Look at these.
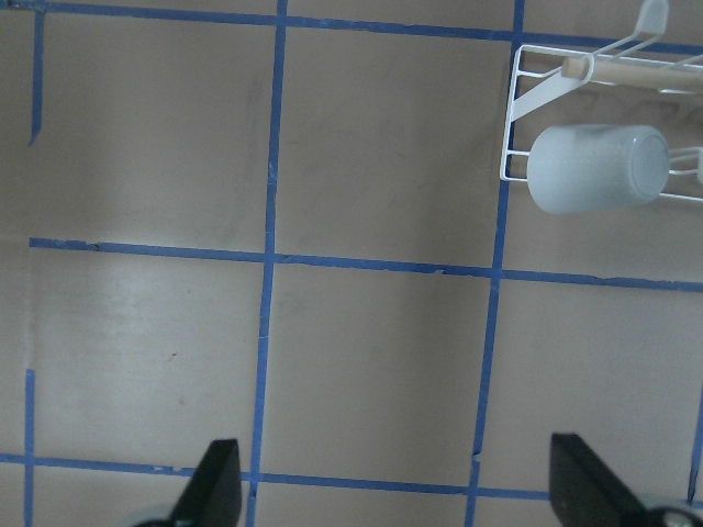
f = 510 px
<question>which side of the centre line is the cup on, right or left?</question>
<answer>right</answer>
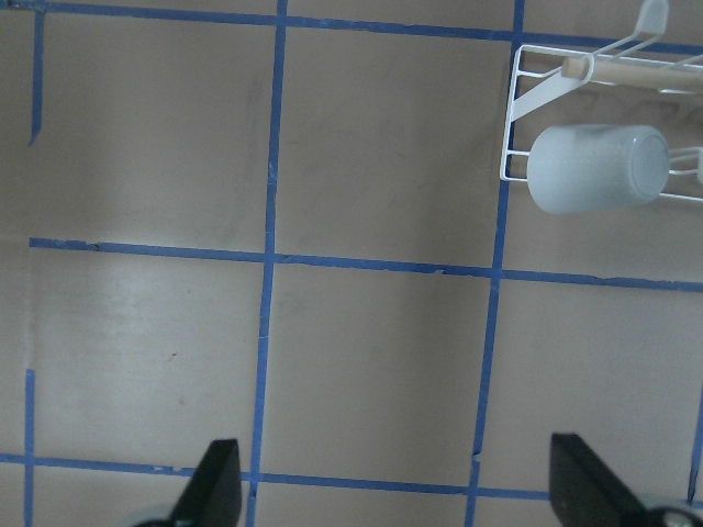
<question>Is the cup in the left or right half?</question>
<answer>right</answer>
